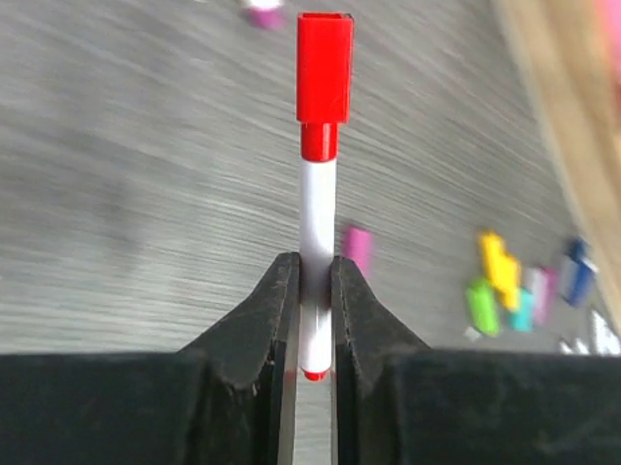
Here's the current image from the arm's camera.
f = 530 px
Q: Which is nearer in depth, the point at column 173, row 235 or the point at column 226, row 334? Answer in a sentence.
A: Checking the point at column 173, row 235 against the point at column 226, row 334, the one with less depth is the point at column 226, row 334.
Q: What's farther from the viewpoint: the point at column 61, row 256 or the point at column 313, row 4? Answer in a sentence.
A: Of the point at column 61, row 256 and the point at column 313, row 4, the one farther from the camera is the point at column 313, row 4.
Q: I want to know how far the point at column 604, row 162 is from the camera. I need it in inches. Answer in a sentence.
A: The distance from the camera to the point at column 604, row 162 comes out to 14.2 inches.
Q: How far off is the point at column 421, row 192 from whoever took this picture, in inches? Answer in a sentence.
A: From the viewpoint of this photo, the point at column 421, row 192 is 11.6 inches away.
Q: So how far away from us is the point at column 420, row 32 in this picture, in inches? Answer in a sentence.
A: From the lens, the point at column 420, row 32 is about 10.7 inches away.
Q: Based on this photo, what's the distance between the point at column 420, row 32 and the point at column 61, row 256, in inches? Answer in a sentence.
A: In the real scene, the point at column 420, row 32 and the point at column 61, row 256 are separated by 8.1 inches, point to point.
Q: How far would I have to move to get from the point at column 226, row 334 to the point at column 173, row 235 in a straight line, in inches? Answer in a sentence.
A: Between the point at column 226, row 334 and the point at column 173, row 235, the distance is 4.8 inches.
